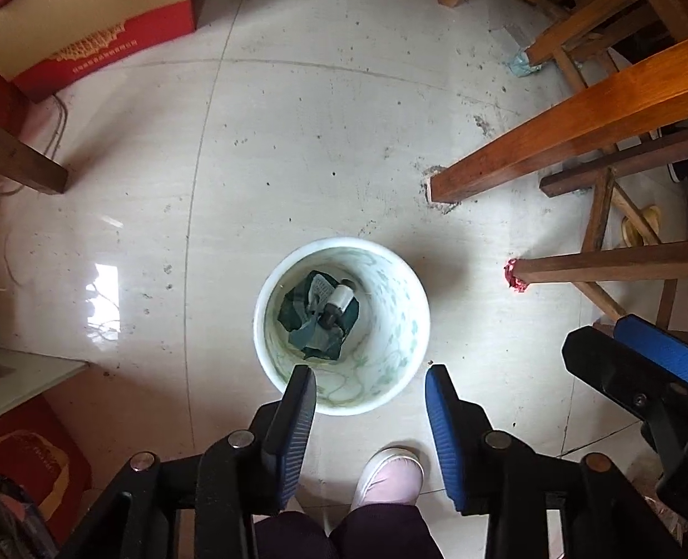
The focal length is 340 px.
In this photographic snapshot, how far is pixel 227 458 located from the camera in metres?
0.069

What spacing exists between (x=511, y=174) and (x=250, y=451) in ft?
1.370

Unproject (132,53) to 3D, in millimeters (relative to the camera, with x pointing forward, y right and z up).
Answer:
(438, -405, 419)

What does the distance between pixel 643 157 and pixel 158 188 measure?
0.756 m

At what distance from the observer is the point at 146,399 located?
451 mm

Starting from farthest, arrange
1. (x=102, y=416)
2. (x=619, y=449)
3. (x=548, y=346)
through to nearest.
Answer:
1. (x=619, y=449)
2. (x=548, y=346)
3. (x=102, y=416)

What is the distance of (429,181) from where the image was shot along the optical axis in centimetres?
55.4

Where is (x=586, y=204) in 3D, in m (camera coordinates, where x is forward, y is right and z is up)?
(0.641, 0.564, 0.182)

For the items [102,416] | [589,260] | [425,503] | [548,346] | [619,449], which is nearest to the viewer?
[589,260]

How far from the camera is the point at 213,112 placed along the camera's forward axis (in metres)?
0.481

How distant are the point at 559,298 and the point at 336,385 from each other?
1.700ft

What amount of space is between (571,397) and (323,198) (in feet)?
2.255

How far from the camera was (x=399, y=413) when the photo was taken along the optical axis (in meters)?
0.534

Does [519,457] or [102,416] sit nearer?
[519,457]

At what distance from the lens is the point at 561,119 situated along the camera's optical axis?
9.93 inches

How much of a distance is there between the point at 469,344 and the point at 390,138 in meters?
0.382

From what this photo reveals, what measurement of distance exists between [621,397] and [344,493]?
0.557 m

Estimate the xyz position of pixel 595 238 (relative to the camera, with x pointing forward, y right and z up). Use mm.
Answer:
(403, 369, 64)

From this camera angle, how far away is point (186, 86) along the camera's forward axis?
0.470m

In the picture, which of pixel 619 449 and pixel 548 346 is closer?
pixel 548 346

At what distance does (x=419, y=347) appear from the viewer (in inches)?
14.05

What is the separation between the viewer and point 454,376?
1.830ft

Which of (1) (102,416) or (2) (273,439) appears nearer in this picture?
(2) (273,439)
